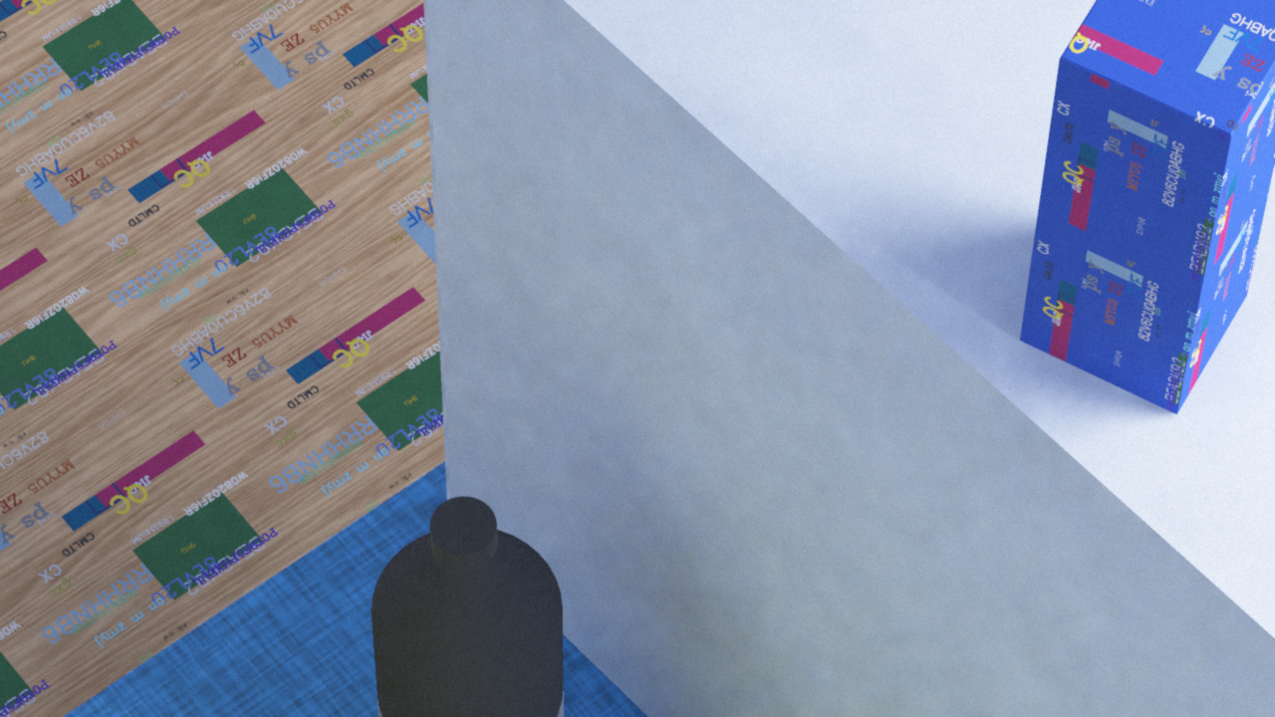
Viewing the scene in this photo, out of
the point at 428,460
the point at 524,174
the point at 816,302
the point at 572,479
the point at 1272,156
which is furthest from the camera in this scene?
the point at 428,460

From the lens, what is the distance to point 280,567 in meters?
3.47

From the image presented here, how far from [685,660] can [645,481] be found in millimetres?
140

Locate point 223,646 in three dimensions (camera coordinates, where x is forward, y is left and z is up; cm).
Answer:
(259.8, 21.0, -14.7)

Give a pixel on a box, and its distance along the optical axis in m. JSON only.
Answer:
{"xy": [1152, 189], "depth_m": 1.901}

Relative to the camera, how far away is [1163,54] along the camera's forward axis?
1866mm

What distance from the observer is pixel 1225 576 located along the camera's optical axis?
6.500 ft

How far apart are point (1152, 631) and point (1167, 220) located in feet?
0.70

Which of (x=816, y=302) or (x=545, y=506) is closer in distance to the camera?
(x=816, y=302)

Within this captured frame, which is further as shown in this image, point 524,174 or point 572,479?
point 572,479

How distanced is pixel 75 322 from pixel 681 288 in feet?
4.66

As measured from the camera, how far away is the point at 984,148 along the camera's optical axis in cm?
208.3

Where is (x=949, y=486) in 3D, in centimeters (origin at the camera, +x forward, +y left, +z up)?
(211.7, -12.9, -5.3)

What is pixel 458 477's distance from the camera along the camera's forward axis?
258.1 centimetres

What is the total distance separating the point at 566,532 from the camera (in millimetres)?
2508

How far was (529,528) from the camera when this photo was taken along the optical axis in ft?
8.35

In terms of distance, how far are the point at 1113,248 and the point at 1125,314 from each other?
41 mm

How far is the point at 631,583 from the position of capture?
248.1cm
